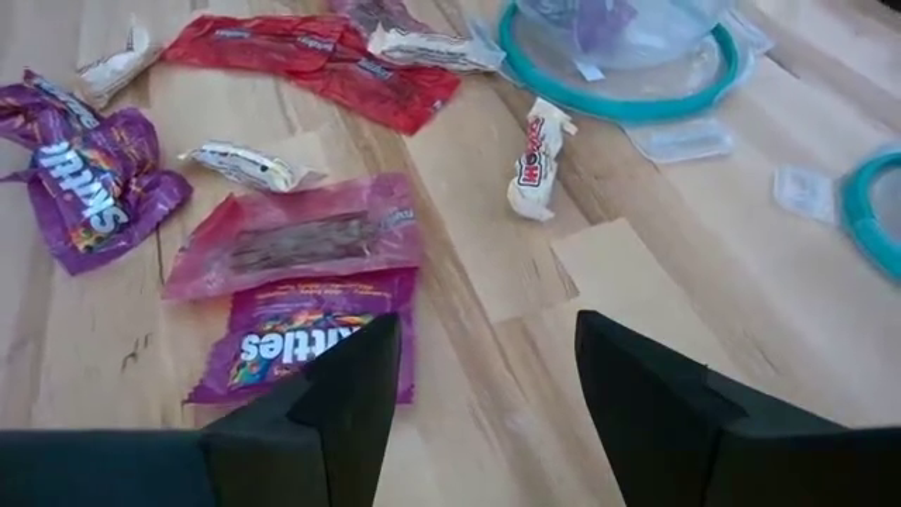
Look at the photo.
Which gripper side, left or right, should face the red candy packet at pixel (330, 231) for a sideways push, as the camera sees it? left
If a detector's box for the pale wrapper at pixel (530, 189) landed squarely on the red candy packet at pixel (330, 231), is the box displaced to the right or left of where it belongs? left
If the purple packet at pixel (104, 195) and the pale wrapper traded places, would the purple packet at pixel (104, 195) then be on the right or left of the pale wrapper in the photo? right
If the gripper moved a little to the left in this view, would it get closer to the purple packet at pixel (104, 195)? yes
